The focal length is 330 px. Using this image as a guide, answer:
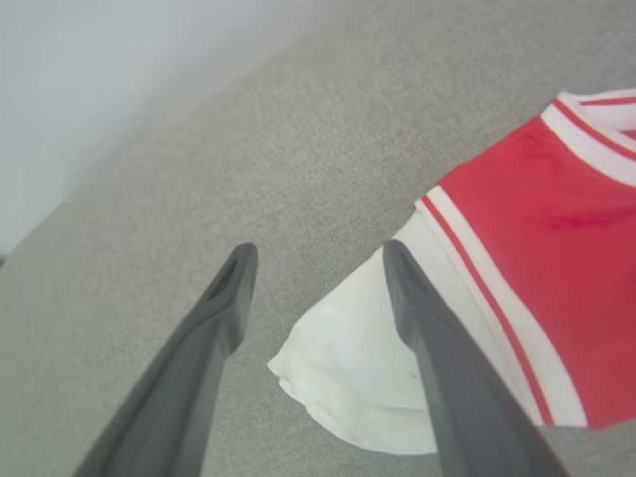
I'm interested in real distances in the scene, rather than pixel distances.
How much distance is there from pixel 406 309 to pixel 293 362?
13.4cm

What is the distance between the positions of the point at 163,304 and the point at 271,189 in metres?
0.119

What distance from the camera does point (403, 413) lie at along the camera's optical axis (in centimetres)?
17.3

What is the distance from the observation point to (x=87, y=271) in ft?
0.976

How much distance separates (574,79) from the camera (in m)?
0.196

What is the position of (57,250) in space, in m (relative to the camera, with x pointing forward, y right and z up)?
(0.328, -0.260, -0.012)

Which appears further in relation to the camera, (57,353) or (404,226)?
(57,353)

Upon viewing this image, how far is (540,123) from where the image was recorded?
0.633ft

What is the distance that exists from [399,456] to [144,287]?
0.715 ft

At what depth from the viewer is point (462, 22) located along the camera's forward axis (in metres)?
0.248

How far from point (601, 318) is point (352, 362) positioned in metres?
0.131

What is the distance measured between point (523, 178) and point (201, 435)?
203mm

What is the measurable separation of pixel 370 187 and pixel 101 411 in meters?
0.255

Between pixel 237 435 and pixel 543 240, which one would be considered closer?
pixel 543 240

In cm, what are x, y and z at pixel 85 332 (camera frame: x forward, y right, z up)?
(27.4, -19.3, -7.8)

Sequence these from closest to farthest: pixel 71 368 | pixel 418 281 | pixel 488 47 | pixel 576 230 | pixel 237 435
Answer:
pixel 418 281, pixel 576 230, pixel 237 435, pixel 488 47, pixel 71 368

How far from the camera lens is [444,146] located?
213 millimetres

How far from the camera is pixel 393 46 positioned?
0.859 feet

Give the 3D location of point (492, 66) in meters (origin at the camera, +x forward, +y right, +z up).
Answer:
(0.222, 0.126, 0.125)

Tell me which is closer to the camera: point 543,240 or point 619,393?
point 619,393

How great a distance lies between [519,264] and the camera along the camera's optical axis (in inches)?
6.93

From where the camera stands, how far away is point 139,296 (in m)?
0.263

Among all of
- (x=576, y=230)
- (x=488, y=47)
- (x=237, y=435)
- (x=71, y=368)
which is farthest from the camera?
(x=71, y=368)
